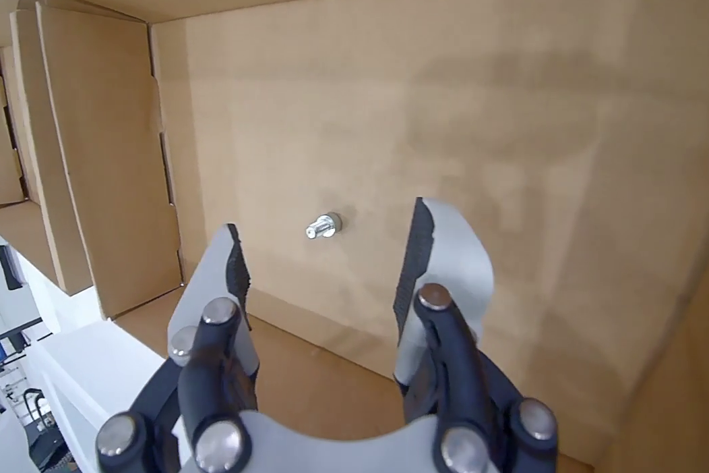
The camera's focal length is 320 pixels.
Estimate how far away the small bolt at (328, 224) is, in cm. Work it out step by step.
Physical size ≈ 2.1 cm
Opposite edges: (306, 235), (341, 218)
Apparent size = √((341 - 306)² + (235 - 218)²) = 39 px
Depth = focal length · physical size / apparent size = 320 · 2.1 / 39 = 17.2 cm
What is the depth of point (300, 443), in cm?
5.9
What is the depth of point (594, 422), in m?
0.14
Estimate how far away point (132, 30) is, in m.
0.20
